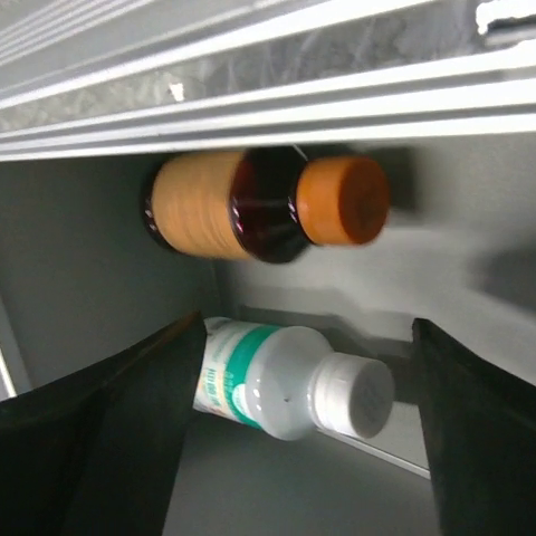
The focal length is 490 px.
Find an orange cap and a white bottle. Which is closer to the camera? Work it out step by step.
Orange cap: at (343, 195), depth ≈ 14.0 cm
White bottle: at (280, 384), depth ≈ 18.2 cm
Compare the depths: 14.0 < 18.2
Answer: orange cap
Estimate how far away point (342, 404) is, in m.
0.17
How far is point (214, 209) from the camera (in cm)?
16.2
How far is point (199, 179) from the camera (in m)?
0.17
